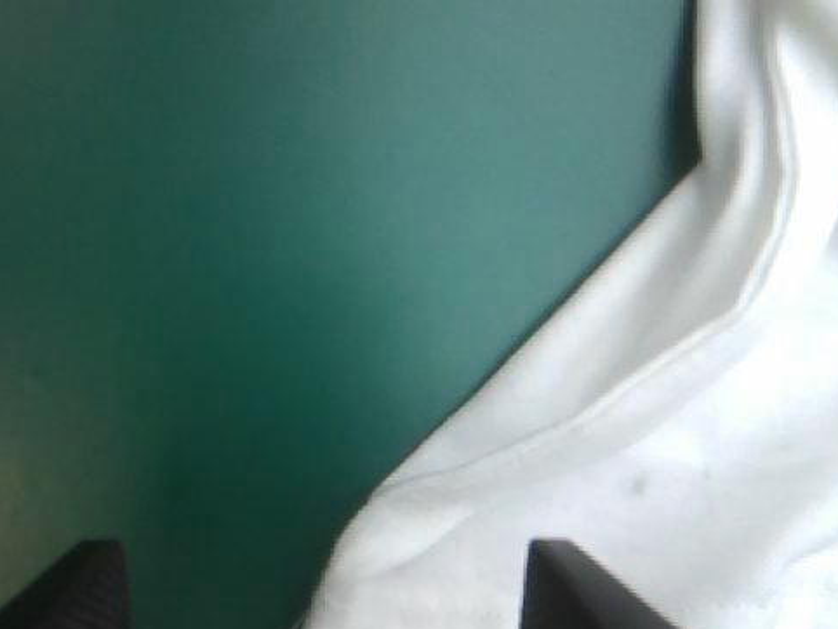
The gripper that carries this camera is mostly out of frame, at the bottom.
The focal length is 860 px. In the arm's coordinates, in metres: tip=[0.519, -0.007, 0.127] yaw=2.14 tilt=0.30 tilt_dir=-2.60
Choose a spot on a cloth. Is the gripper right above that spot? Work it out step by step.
Cloth: at (687, 426)
Going straight down, the gripper lands at: (329, 526)
Gap right in the image: about 0.067 m
Gap up in the image: about 0.018 m
Image right, in the arm's axes = (cos(yaw), sin(yaw)) = (cos(2.14), sin(2.14)) = (-0.539, 0.842)
Image up, in the arm's axes = (-sin(yaw), cos(yaw)) = (-0.842, -0.539)
Move = gap right * image right + gap up * image up = 0.067 * (-0.539, 0.842) + 0.018 * (-0.842, -0.539) = (-0.051, 0.047) m
Target = tip + move = (0.519, -0.007) + (-0.051, 0.047) = (0.468, 0.040) m
Length of the move = sqrt((-0.051)^2 + 0.047^2) = 0.069 m
Lined up (within 0.02 m)? 0.069 >= 0.02, so no
